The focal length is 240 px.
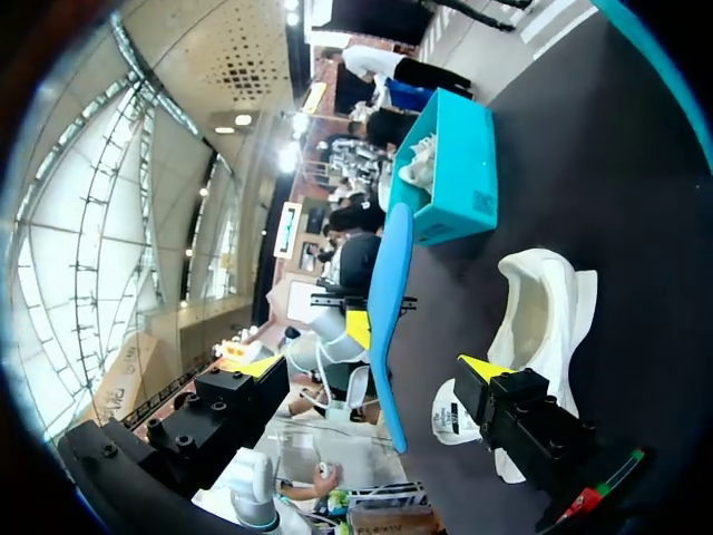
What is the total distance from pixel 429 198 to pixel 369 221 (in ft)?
4.435

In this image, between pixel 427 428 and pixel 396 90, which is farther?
pixel 396 90

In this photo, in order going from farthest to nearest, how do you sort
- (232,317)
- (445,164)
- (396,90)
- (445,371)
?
(232,317) > (396,90) > (445,371) > (445,164)

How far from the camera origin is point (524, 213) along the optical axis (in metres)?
0.320

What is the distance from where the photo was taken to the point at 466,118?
383 millimetres

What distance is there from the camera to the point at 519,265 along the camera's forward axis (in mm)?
193

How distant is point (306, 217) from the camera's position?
6.388 metres

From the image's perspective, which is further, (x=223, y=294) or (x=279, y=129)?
(x=223, y=294)

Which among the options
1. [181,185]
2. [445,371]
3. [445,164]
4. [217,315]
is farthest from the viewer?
[217,315]

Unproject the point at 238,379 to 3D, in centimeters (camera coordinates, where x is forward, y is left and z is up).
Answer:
(6.8, 4.8, -3.8)

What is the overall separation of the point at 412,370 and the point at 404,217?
61.1 centimetres

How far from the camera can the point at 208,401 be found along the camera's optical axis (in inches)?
2.26

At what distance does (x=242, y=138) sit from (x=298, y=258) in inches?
155.23

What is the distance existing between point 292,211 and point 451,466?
273.56 inches

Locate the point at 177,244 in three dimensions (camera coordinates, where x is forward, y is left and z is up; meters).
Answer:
(4.253, 4.766, 0.722)

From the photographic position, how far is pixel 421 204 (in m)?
0.739

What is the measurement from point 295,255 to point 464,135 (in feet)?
21.853

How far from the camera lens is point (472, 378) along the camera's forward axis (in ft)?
0.297

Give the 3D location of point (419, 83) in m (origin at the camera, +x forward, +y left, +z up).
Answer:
(1.741, -0.472, 1.915)

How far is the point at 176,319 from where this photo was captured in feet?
13.811

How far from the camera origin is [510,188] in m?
0.354

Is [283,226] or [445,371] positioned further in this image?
[283,226]

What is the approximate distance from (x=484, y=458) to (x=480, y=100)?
2532 millimetres
